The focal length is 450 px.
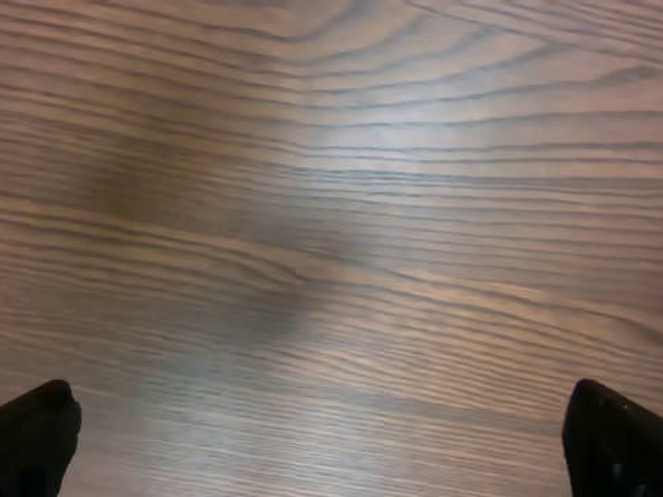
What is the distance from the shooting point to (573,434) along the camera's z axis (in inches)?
3.75

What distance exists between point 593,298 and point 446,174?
10.7 cm

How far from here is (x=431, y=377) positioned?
249 millimetres

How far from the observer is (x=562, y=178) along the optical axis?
9.22 inches

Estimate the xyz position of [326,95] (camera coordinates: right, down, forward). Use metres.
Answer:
(-0.003, -0.072, 0.213)

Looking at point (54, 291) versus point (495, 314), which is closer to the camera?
point (54, 291)

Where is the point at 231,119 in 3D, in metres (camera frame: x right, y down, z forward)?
(-0.048, -0.061, 0.210)

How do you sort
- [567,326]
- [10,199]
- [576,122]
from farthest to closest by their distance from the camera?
[567,326] → [576,122] → [10,199]

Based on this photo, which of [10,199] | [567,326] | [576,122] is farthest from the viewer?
[567,326]

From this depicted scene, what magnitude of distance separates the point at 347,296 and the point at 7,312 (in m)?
0.175

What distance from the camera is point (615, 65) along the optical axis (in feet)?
0.739

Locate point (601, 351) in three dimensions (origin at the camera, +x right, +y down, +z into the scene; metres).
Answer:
(0.148, 0.057, 0.257)

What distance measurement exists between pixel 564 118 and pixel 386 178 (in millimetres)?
92

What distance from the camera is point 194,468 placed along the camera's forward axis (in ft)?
0.806

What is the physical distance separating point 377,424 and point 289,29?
0.687ft

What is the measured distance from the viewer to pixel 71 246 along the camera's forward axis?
213 mm

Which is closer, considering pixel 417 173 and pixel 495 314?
pixel 417 173

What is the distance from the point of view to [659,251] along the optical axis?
248mm

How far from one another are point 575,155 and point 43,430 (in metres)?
0.246

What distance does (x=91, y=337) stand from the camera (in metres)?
0.224

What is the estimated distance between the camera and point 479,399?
0.256 metres

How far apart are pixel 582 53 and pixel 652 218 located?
0.093 meters
